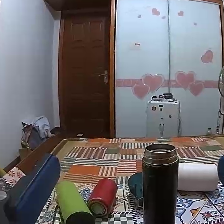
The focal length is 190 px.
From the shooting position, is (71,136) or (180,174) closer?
(180,174)

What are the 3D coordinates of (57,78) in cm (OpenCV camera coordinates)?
(-90.2, -53.6, 302.2)

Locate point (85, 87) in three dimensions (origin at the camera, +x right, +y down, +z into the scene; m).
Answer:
(-0.428, -0.389, 3.004)

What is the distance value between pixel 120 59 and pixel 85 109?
108.7cm

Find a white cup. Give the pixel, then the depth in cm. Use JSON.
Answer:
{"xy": [197, 177], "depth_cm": 45.9}

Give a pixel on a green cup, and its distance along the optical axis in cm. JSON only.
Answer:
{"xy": [74, 207], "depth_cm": 36.6}

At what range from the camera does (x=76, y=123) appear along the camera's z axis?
3115 mm

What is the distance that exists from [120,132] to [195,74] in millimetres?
1240

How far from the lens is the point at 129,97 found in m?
2.40

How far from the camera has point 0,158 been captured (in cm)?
153.9

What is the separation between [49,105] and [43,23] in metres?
1.26

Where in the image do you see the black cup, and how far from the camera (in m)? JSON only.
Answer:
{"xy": [159, 193], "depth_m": 0.287}

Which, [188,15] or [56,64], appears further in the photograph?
[56,64]

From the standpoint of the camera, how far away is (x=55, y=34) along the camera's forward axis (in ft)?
9.50

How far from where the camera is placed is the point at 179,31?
86.31 inches

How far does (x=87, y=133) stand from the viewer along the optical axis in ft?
10.24

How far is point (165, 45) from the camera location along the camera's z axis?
7.368ft

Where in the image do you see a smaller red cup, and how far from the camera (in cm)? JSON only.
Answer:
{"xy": [103, 193], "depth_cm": 43.7}

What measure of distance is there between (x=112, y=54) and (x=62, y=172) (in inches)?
65.91

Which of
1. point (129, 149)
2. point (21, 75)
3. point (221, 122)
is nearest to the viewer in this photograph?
point (129, 149)

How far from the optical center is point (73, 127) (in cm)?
313.2
